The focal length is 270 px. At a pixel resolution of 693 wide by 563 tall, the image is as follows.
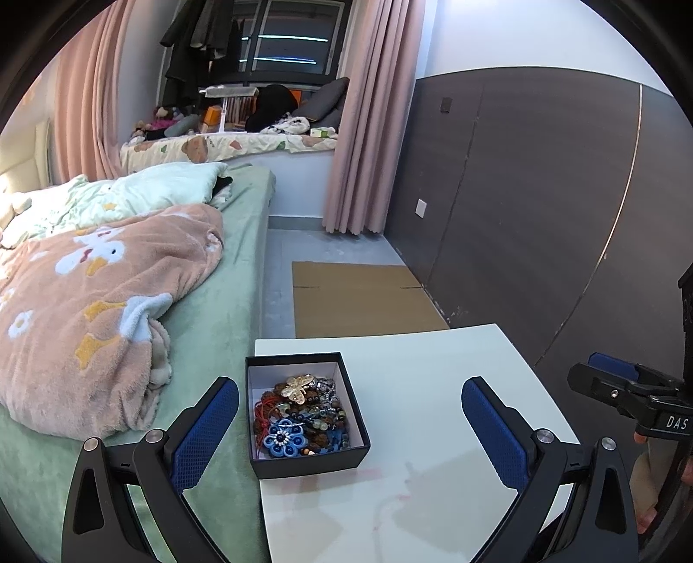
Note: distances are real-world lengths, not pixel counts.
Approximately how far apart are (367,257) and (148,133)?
1981 mm

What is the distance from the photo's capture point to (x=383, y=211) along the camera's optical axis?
1.690 metres

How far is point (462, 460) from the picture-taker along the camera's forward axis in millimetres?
252

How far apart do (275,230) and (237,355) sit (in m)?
1.539

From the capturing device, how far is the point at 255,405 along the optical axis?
0.250 metres

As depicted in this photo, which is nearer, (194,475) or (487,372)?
(194,475)

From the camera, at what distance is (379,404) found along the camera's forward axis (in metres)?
0.307

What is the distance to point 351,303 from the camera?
3.927ft

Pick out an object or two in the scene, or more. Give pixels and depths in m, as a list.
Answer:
- black box (310, 464): 0.199 m
- tabletop (433, 390): 0.335 m

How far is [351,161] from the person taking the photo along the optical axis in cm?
142.2

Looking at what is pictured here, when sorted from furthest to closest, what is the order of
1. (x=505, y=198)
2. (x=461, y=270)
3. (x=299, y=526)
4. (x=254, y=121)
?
(x=254, y=121) → (x=461, y=270) → (x=505, y=198) → (x=299, y=526)

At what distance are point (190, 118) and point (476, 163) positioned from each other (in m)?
2.120

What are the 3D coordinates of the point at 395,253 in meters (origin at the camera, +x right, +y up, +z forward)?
(0.305, 0.309, 1.694)

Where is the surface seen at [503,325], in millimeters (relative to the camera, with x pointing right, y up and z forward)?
(559, -85, 842)

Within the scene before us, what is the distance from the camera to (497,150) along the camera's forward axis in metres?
0.792

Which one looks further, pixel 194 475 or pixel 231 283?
pixel 231 283

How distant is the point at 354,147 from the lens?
4.506ft

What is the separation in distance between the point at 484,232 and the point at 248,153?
1383mm
